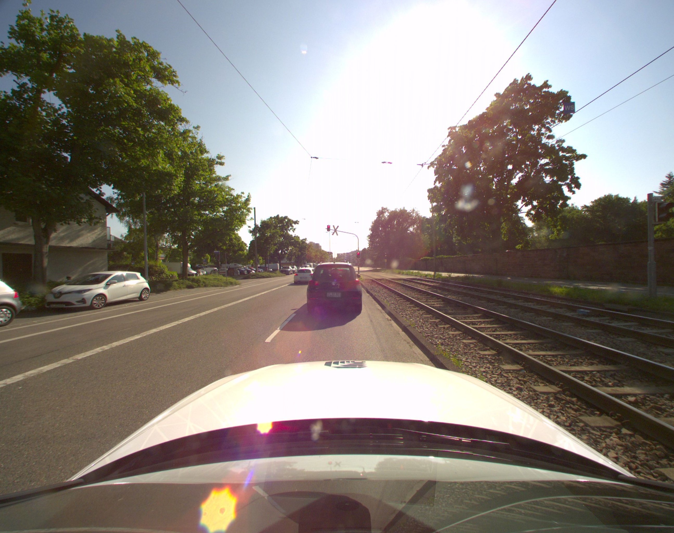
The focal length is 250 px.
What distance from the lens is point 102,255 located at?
20.6 metres

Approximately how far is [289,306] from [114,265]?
70.7 feet

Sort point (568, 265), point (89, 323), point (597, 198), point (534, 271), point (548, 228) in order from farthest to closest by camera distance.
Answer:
point (597, 198), point (548, 228), point (534, 271), point (568, 265), point (89, 323)

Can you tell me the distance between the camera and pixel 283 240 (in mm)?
52334

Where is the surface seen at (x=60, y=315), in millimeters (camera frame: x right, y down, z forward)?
(-10593, 1886, 9502)

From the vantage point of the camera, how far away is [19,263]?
52.0ft

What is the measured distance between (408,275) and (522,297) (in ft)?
67.9

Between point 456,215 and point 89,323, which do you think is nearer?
point 89,323

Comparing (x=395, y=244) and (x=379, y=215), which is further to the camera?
(x=379, y=215)

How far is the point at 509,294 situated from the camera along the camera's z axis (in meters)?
11.3

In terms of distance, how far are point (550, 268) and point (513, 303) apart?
12.0 meters

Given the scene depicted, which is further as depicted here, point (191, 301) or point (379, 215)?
point (379, 215)

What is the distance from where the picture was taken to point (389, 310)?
8035 millimetres

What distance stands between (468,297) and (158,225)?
21292 mm

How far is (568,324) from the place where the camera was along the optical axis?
6.19m

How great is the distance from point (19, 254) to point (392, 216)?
213ft

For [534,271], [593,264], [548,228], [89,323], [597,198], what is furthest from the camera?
[597,198]

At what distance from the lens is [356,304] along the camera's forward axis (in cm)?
797

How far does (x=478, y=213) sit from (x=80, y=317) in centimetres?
2477

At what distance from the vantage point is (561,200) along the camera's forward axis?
21208 mm

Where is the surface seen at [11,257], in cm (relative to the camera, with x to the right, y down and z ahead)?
(-2027, -49, 1549)

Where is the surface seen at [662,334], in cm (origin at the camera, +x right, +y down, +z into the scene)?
(673, 143, 528)

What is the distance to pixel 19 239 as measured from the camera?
15.9 metres
